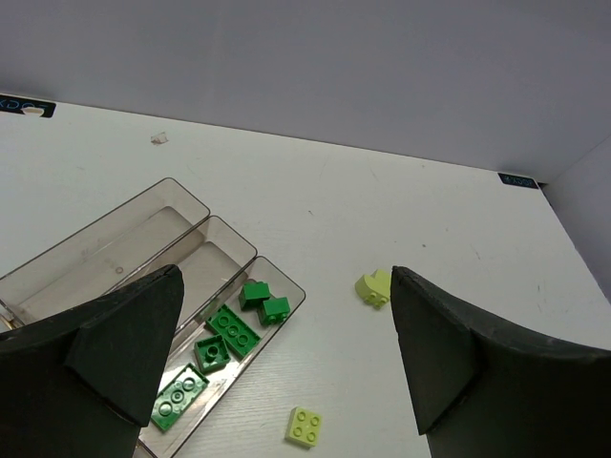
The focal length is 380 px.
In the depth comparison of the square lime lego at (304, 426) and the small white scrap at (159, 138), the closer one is the square lime lego.
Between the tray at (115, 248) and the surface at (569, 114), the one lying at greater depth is the surface at (569, 114).
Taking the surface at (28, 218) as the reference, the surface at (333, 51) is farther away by 4 inches.
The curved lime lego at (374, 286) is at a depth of 21 inches.
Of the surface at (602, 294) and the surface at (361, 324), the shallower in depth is the surface at (361, 324).
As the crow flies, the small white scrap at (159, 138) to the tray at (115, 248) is 8 inches.
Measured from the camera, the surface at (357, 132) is 27 inches away.
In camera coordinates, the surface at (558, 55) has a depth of 24 inches.
